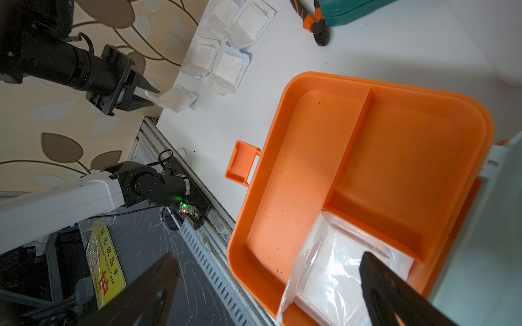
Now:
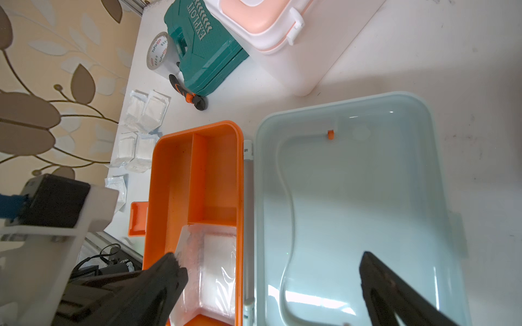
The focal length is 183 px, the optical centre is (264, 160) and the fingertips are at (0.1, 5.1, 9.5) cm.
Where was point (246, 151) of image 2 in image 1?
[494, 165]
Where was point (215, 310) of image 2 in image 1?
[319, 313]
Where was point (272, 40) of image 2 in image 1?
out of view
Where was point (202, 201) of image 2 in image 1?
[338, 182]
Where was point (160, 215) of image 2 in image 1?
[266, 170]
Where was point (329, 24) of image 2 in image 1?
out of view
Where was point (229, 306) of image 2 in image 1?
[344, 323]
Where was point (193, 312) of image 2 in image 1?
[292, 298]
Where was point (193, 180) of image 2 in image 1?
[342, 153]
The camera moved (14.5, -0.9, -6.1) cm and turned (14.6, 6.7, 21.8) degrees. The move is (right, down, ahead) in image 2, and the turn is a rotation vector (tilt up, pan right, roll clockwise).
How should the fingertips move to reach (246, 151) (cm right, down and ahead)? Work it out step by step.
Same point in image 1: (494, 165)
Lens distortion: small
With the camera's turn undone = (494, 165) rotated by (-14.6, -6.7, -21.8) degrees = (439, 136)
Shift in x = 439 - 246 = 193 px
Pixels from centre = 439 - 264 = 175 px
Depth = (focal length · move right - pixels from centre · move ahead) / shift = (183 · 14.5 - 175 · (-6.1)) / 193 = (2653.5 - (-1067.5)) / 193 = 3721 / 193 = 19.3 cm
Right of the camera = (x - centre x) · depth / focal length = (246 - 264) · 19.3 / 183 = -1.9 cm
Down from the camera = (y - centre y) · depth / focal length = (151 - 160) · 19.3 / 183 = -0.9 cm
Offset = (right, down, depth) - fingertips = (-1.9, -0.9, 19.3) - (0.1, 5.1, 9.5) = (-2.0, -6.0, 9.8) cm
Between the fingers? no
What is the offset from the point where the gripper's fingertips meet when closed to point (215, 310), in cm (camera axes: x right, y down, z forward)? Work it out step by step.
Same point in image 1: (319, 313)
Lens distortion: small
With the camera's turn undone = (319, 313) rotated by (-14.6, -6.7, -21.8) degrees = (382, 363)
Shift in x = 382 - 215 = 167 px
Pixels from centre = 382 - 264 = 118 px
Depth = (focal length · move right - pixels from centre · move ahead) / shift = (183 · 14.5 - 118 · (-6.1)) / 167 = (2653.5 - (-719.8)) / 167 = 3373.3 / 167 = 20.2 cm
Right of the camera ≈ -5.5 cm
Down from the camera ≈ 15.5 cm
Offset = (right, down, depth) - fingertips = (-5.5, 15.5, 20.2) - (0.1, 5.1, 9.5) = (-5.6, 10.4, 10.7) cm
Between the fingers? no
